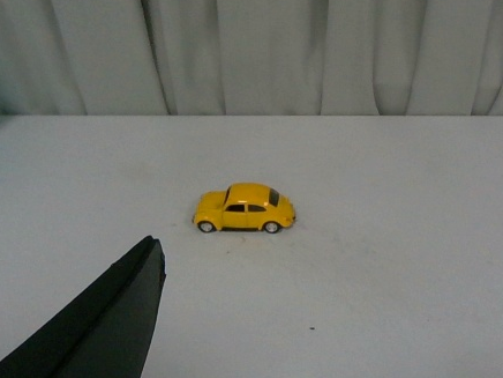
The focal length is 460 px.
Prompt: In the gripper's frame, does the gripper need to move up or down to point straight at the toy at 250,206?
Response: down

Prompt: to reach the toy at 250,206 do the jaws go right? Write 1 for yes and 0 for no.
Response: 0

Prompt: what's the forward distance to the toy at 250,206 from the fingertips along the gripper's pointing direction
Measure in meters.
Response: 0.29 m

